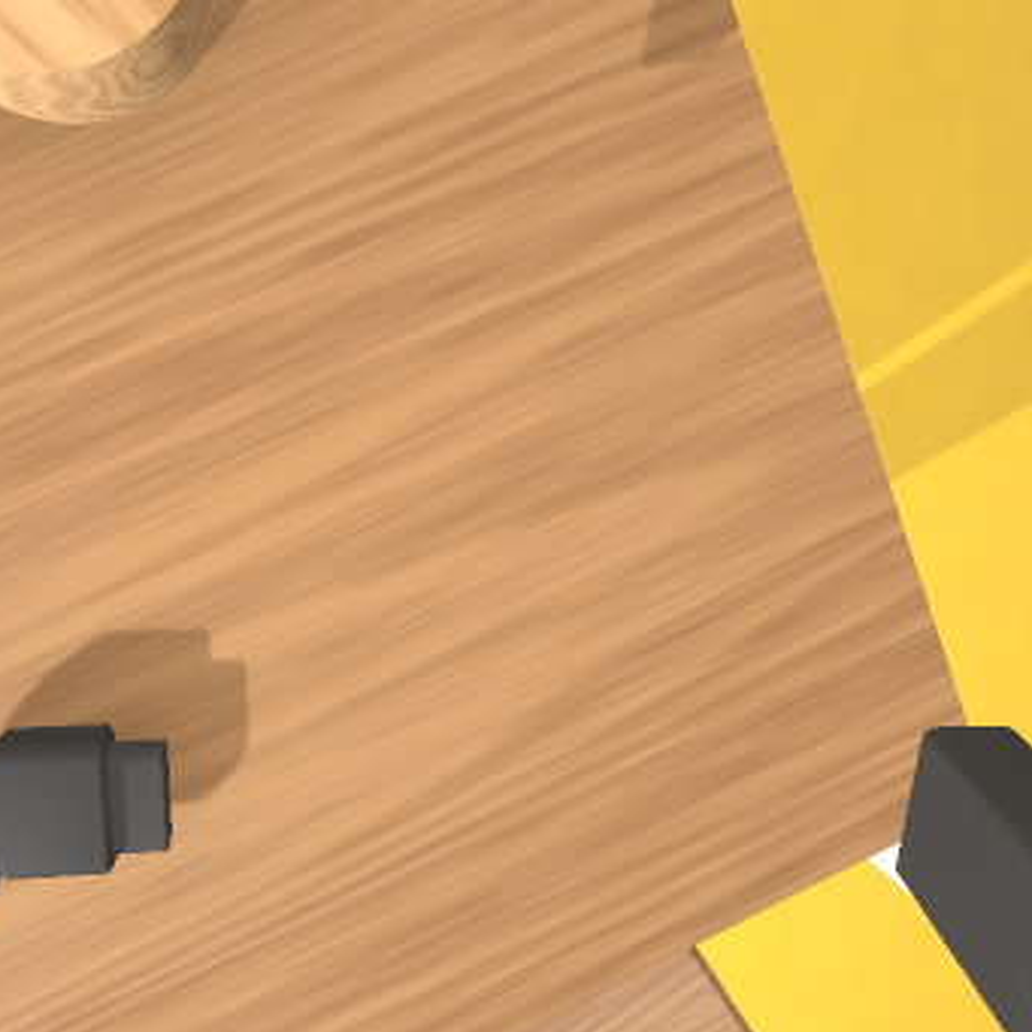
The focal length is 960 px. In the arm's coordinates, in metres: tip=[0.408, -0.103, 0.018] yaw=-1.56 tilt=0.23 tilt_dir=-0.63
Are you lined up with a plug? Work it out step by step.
Plug: pixel (74, 800)
Spot straight below the gripper: (390, 637)
Error right in the picture ≈ -0.058 m
Error up in the picture ≈ -0.023 m
Picture right, in the arm's axes = (cos(yaw), sin(yaw)) = (cos(-1.56), sin(-1.56)) = (0.011, -1.000)
Picture up, in the arm's axes = (-sin(yaw), cos(yaw)) = (1.000, 0.011)
Move = error right × picture right + error up × picture up = -0.058 × (0.011, -1.000) + (-0.023) × (1.000, 0.011) = (-0.024, 0.058) m
Target = tip + move = (0.408, -0.103) + (-0.024, 0.058) = (0.384, -0.045) m
Length of the move = √((-0.024)² + 0.058²) = 0.063 m
Lined up (within 0.02 m)? 0.063 ≥ 0.02, so no
